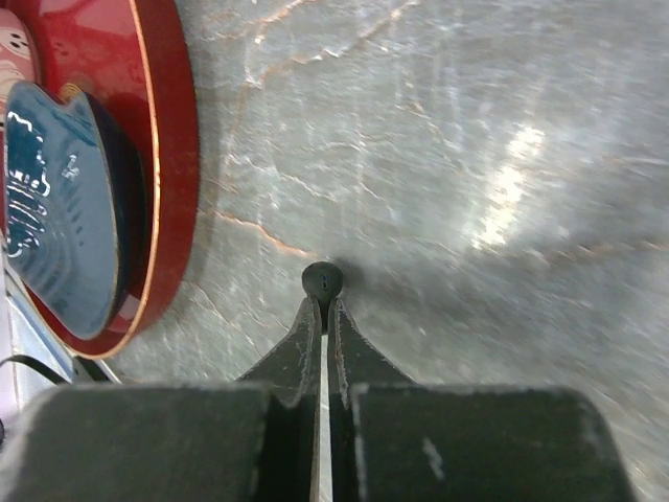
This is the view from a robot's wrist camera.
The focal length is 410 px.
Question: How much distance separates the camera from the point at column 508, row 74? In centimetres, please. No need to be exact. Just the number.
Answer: 11

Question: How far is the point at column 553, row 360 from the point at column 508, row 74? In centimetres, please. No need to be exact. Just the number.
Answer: 8

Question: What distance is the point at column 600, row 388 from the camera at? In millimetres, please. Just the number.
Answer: 109

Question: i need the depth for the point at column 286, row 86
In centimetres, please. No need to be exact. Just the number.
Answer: 16

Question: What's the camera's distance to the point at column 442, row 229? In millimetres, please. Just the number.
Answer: 130

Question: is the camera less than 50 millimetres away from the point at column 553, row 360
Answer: No

